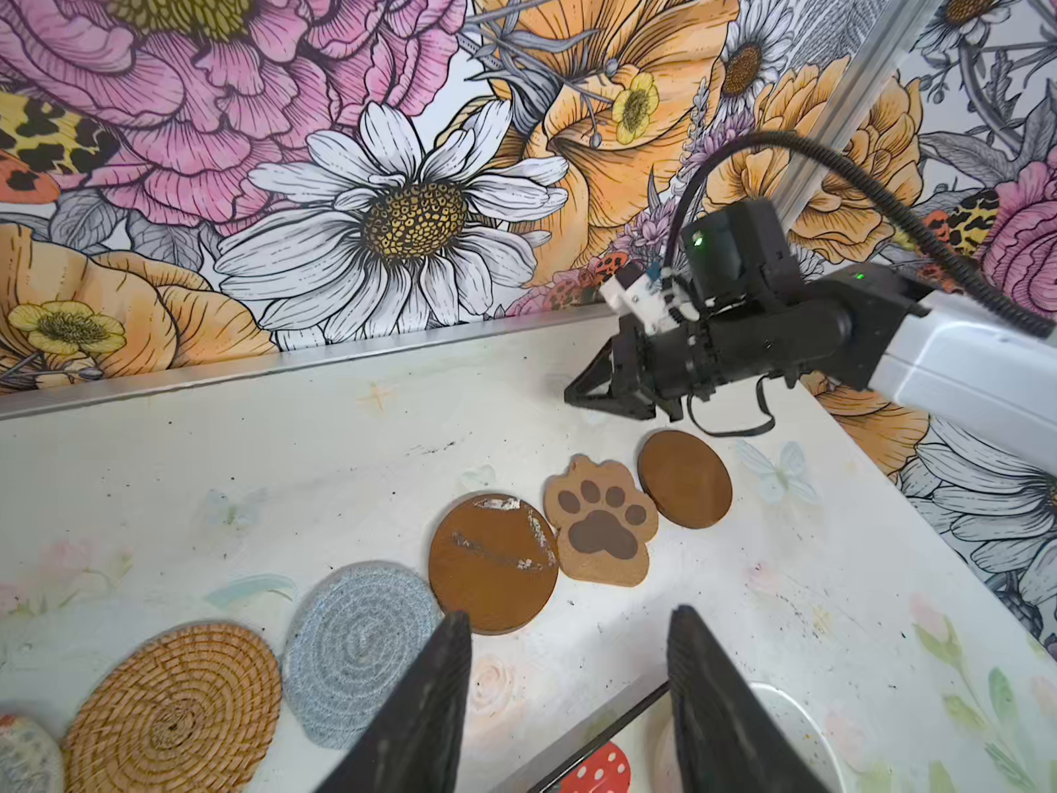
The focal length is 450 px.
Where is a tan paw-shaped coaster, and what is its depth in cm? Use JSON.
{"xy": [603, 516], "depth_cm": 43.7}
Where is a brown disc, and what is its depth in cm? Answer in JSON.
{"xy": [493, 549], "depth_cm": 38.2}
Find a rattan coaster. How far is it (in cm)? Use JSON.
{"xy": [176, 722], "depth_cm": 26.9}
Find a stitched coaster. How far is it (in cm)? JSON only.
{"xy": [370, 615], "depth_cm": 33.0}
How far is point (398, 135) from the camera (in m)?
0.382
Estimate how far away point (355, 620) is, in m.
0.326
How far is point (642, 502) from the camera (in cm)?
45.9
